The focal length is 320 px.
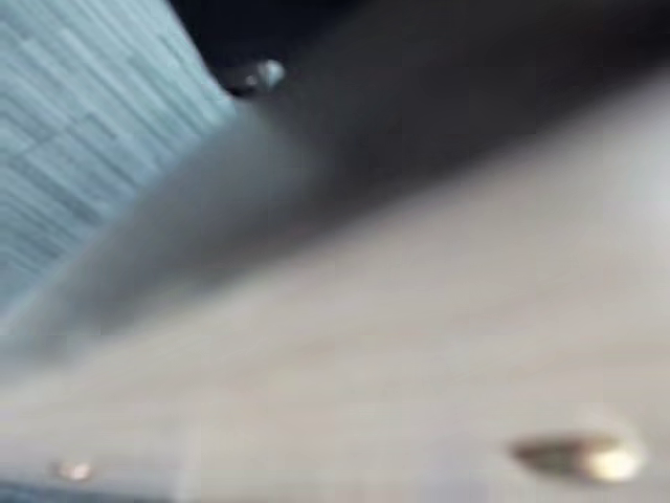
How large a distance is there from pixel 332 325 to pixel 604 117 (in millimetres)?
84

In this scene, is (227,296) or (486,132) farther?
(227,296)

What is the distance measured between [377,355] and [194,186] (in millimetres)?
76

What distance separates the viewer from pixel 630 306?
0.075 meters

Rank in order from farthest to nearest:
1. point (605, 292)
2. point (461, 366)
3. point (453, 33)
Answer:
1. point (461, 366)
2. point (605, 292)
3. point (453, 33)

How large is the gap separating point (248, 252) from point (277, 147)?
2.6cm

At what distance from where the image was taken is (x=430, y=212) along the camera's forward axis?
0.078 m

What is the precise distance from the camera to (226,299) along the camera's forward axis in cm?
8.8

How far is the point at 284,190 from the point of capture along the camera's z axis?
7.2cm

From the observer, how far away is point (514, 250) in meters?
0.076

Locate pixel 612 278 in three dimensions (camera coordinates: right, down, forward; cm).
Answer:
(6.3, 0.5, 7.3)

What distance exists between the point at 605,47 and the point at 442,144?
41 millimetres

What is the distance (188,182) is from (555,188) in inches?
3.71

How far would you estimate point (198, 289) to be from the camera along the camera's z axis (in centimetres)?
8.6

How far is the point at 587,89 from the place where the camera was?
0.063m

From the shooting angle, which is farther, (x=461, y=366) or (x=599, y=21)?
(x=461, y=366)

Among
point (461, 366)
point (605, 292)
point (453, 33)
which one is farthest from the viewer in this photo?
point (461, 366)

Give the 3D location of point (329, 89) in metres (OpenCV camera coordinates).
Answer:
(-0.003, -0.037, 0.069)

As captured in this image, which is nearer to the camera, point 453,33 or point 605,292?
point 453,33

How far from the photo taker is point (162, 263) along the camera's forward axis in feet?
0.339

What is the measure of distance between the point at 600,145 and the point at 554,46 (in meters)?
0.023

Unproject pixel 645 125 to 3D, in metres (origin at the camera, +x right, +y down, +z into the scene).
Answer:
(0.058, -0.026, 0.060)

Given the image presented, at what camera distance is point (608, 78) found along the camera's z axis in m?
0.061
